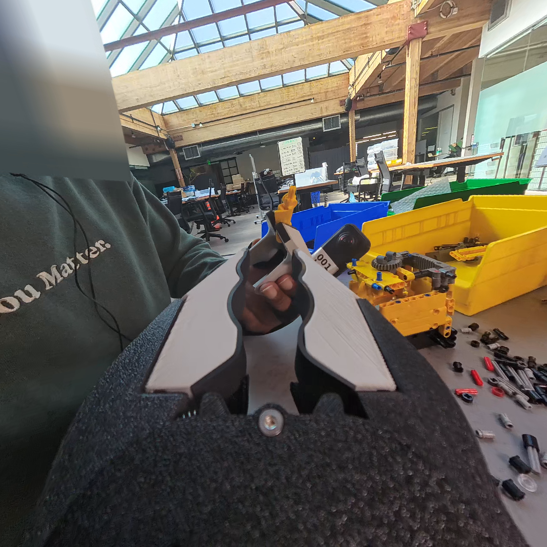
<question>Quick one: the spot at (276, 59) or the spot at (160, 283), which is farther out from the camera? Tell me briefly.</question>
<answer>That would be the spot at (276, 59).</answer>
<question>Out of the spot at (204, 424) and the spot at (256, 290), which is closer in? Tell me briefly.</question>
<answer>the spot at (204, 424)</answer>
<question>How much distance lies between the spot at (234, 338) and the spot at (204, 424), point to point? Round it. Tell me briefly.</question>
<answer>Straight line: 0.03 meters.</answer>
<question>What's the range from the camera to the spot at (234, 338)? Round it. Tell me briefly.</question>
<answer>It's about 0.08 meters away.</answer>
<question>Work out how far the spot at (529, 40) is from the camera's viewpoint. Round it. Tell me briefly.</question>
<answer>Estimated at 3.69 meters.</answer>
